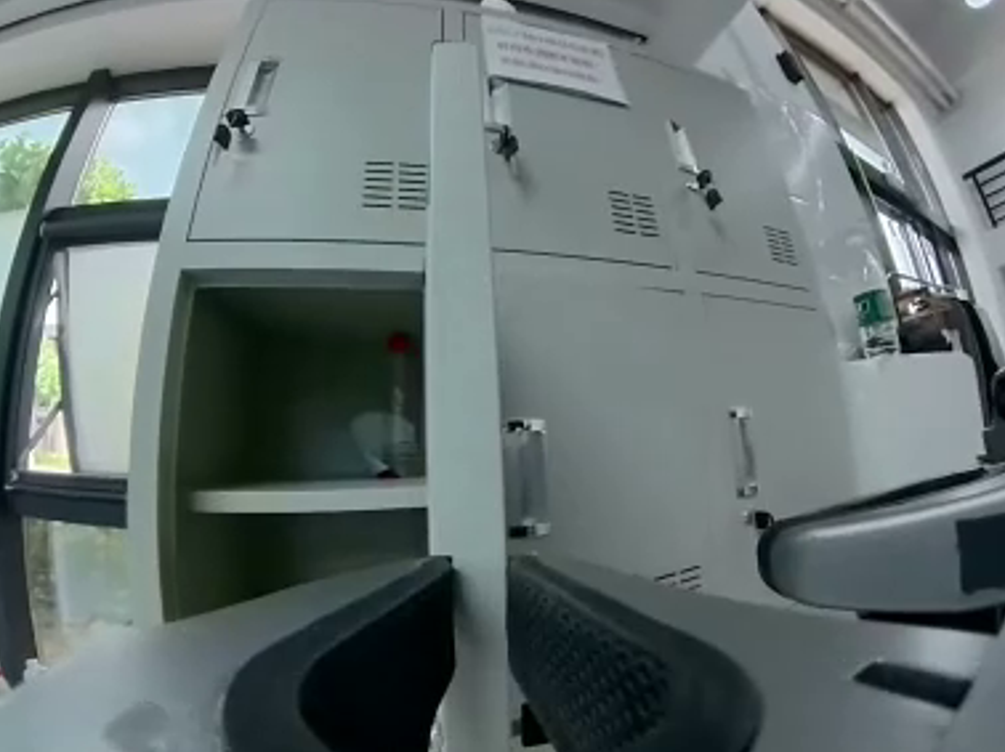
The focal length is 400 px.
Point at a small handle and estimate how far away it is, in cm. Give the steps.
Location: (522, 479)
Edge pixels: (523, 417), (528, 534)
Size in the image = √((528 − 523)² + (534 − 417)²) = 117 px
Real size ≈ 10.8 cm
Distance from the camera = focal length × real size ÷ size in the image = 400 × 10.8 ÷ 117 = 36.9 cm
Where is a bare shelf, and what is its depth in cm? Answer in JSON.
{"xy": [309, 500], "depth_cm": 32.2}
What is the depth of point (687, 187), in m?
0.503
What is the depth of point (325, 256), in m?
0.366
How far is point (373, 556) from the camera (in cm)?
64.6
